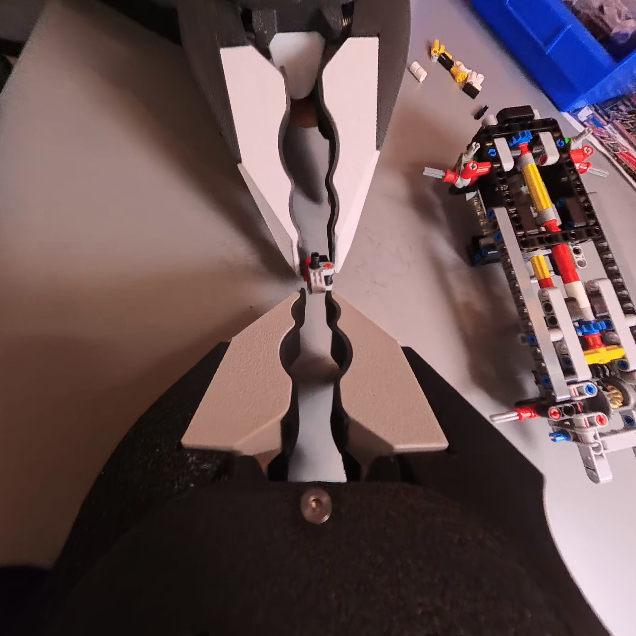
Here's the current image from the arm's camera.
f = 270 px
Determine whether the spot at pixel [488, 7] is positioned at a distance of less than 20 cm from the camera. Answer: no
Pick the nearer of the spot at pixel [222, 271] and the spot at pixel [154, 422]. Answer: the spot at pixel [154, 422]
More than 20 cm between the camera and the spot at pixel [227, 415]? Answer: no
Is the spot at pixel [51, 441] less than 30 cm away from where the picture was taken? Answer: yes
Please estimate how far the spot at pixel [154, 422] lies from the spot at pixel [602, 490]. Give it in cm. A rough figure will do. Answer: ~27 cm
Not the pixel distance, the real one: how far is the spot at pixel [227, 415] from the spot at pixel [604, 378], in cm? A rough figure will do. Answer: ~21 cm
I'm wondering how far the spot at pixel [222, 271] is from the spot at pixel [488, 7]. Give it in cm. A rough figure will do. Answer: ~45 cm
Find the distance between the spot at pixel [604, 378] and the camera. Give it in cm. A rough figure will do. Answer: ~16 cm
